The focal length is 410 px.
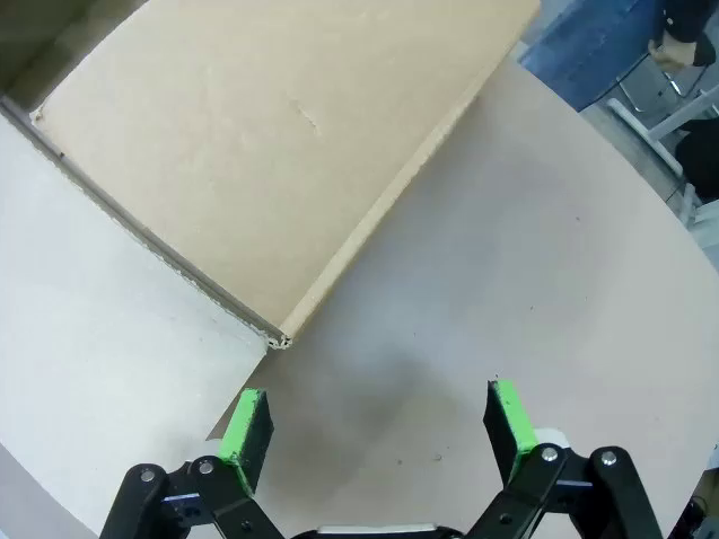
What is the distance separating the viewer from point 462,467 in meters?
0.225

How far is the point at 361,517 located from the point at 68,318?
0.198 metres

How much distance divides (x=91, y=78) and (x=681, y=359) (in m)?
0.395

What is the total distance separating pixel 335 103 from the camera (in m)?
0.160

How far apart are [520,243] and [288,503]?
0.219 m

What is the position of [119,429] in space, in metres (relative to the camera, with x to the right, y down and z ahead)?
(-0.100, 0.066, 0.143)

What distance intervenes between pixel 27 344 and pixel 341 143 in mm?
173

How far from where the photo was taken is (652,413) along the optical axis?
230mm

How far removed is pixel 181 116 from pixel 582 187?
0.830 feet

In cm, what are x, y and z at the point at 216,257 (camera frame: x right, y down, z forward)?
(-5.2, -0.5, 14.5)

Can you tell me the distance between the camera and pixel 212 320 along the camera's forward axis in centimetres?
15.2

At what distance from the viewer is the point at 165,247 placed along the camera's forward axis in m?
0.144

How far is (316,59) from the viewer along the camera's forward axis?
0.160 meters

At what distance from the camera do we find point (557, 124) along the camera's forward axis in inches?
10.61

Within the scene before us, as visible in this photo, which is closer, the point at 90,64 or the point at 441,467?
the point at 90,64

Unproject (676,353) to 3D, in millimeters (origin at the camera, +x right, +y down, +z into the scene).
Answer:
(237, 60, 238)

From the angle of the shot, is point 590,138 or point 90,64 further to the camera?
point 590,138

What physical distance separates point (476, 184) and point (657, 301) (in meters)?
0.161

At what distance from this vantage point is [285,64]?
15.7cm

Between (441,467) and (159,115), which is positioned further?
(441,467)

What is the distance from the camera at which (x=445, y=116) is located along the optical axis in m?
0.170
